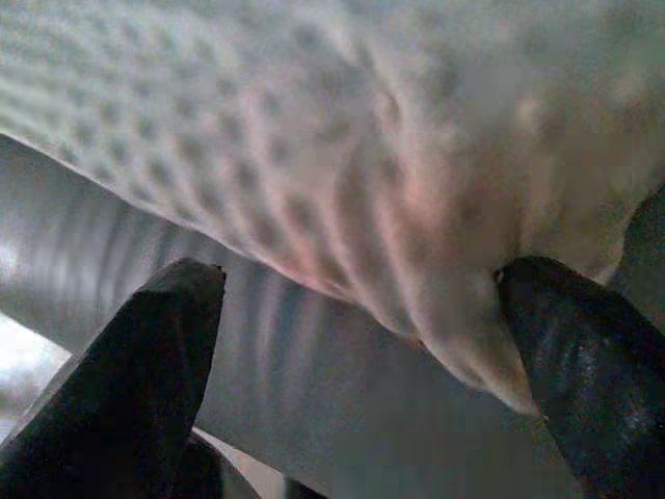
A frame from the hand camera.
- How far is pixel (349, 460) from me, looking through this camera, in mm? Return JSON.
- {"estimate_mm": 145}
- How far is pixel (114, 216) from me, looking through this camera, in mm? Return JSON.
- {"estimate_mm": 195}
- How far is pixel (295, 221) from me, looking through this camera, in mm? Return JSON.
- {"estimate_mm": 115}
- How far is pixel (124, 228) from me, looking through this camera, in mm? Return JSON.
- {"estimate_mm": 190}
